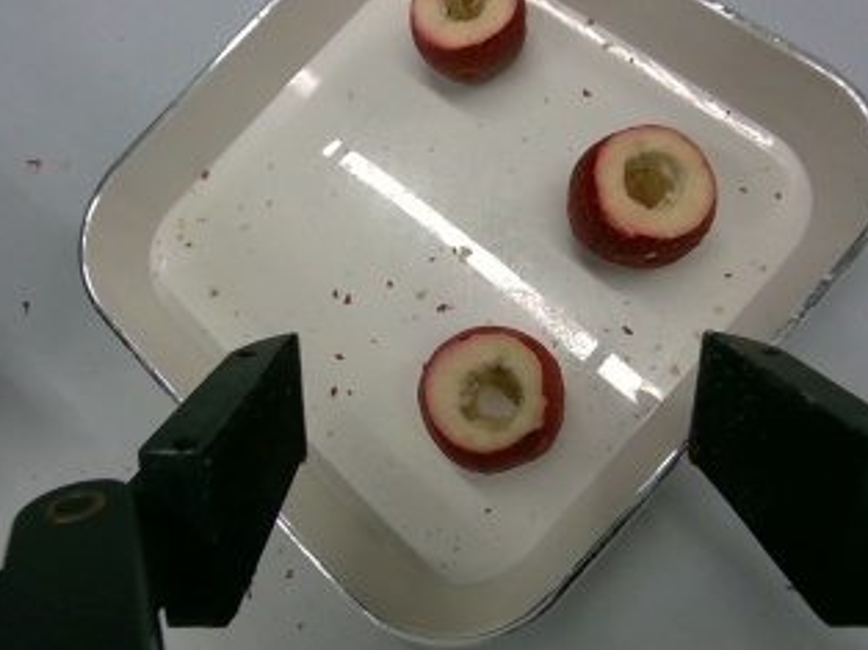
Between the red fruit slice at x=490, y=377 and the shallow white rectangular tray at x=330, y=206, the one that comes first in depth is the red fruit slice.
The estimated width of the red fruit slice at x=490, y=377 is 2.9 centimetres.
